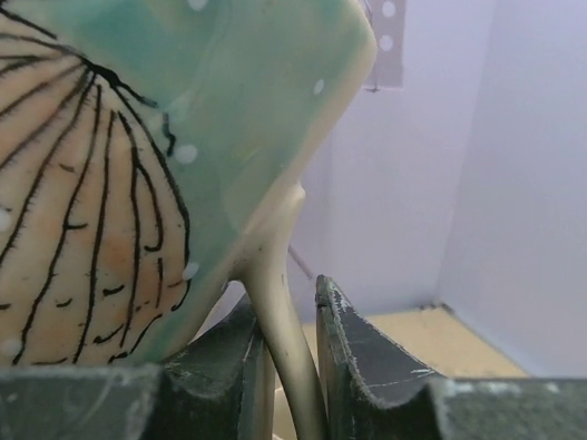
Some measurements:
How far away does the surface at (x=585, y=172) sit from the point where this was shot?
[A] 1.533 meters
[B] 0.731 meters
B
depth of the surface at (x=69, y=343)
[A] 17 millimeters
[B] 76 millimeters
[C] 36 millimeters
B
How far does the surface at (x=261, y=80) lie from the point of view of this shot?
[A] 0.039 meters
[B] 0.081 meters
B
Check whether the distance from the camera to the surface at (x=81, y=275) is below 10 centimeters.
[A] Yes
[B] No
A
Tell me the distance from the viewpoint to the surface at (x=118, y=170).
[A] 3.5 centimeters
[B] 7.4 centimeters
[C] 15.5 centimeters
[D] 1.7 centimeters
B
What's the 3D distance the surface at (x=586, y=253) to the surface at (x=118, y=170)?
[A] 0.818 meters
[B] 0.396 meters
A
